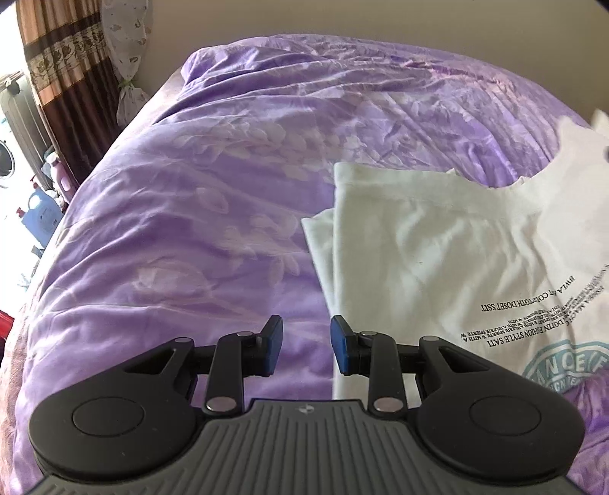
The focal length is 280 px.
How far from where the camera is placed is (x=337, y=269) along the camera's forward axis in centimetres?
25.1

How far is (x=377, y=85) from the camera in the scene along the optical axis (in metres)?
0.516

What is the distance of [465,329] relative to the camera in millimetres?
232

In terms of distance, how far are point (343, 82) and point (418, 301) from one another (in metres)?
0.464

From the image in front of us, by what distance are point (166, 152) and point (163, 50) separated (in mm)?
1571

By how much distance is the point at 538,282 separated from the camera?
270mm

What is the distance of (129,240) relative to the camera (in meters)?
0.251

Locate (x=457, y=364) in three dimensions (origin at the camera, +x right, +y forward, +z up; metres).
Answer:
(0.050, 0.079, -0.036)

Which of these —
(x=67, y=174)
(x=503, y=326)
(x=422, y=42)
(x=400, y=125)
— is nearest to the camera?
(x=503, y=326)

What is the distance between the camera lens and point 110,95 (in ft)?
3.699

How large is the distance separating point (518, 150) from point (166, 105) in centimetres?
90.0

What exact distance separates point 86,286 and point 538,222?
1.916ft

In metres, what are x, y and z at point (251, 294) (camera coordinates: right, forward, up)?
(-0.049, 0.256, -0.037)

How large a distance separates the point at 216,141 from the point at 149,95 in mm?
1633

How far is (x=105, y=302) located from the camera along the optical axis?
210mm

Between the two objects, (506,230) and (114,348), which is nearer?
(114,348)

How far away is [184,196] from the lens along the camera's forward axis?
0.955 ft

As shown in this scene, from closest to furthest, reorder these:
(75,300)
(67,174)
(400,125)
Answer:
(75,300) → (400,125) → (67,174)

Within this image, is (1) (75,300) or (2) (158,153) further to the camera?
(2) (158,153)

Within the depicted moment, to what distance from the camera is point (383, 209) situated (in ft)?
1.012

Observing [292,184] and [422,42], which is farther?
[422,42]

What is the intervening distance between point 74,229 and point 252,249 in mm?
229

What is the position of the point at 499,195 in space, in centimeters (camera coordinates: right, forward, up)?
(29.0, 34.6, 8.7)
